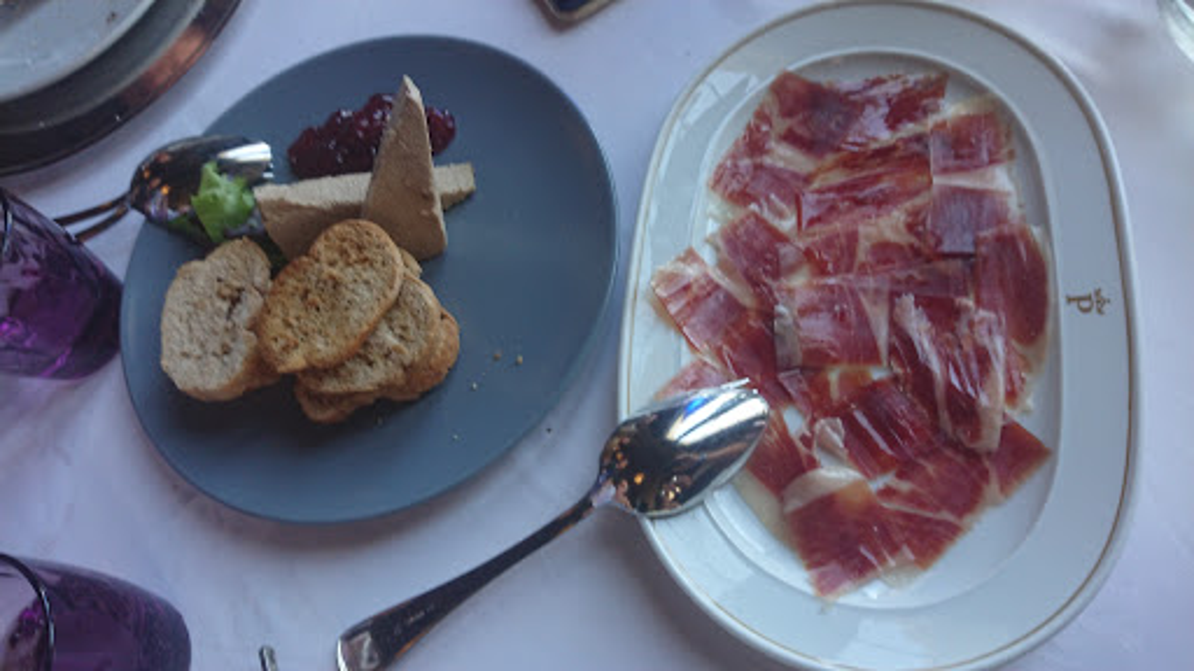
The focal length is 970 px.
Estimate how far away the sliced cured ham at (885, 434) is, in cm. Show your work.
Edge pixels: (862, 388), (919, 458)
Physical size ≈ 3.7 cm
Apparent size = √((919 - 862)² + (458 - 388)²) = 90 px
Distance from the camera = focal length · physical size / apparent size = 970 · 3.7 / 90 = 39.9 cm
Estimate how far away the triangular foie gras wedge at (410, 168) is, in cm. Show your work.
Edge pixels: (404, 75), (435, 257)
Physical size ≈ 8.1 cm
Apparent size = √((435 - 404)² + (257 - 75)²) = 185 px
Distance from the camera = focal length · physical size / apparent size = 970 · 8.1 / 185 = 42.5 cm
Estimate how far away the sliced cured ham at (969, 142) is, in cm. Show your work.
Edge pixels: (928, 137), (1011, 137)
Physical size ≈ 3.6 cm
Apparent size = 1011 - 928 = 83 px
Distance from the camera = focal length · physical size / apparent size = 970 · 3.6 / 83 = 42.1 cm
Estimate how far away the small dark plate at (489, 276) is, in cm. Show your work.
Edge pixels: (123, 279), (611, 279)
Physical size ≈ 21.7 cm
Apparent size = 611 - 123 = 488 px
Distance from the camera = focal length · physical size / apparent size = 970 · 21.7 / 488 = 43.1 cm
